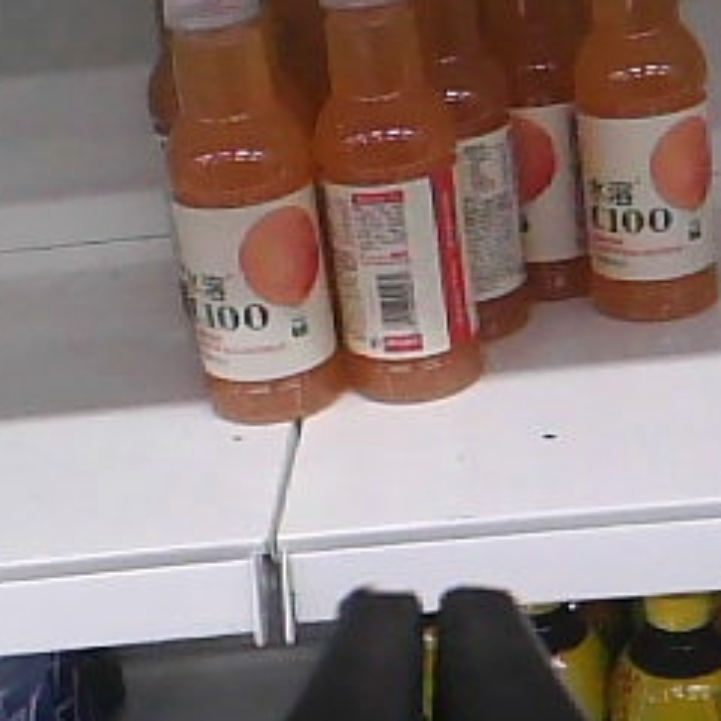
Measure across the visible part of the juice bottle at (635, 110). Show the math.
Physical size ~ 5.8 cm
Edge pixels: (580, 114), (705, 105)
Size in pixels = sqrt((705 - 580)**2 + (114 - 105)**2) = 125 px
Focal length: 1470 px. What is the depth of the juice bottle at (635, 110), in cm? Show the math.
Depth = focal length * physical size / size in pixels = 1470 * 5.8 / 125 = 68.2 cm
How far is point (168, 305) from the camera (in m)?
0.81
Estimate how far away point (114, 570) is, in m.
0.57
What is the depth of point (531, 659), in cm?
10.1
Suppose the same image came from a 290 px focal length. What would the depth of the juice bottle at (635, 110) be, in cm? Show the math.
Depth = focal length * physical size / size in pixels = 290 * 5.8 / 125 = 13.5 cm
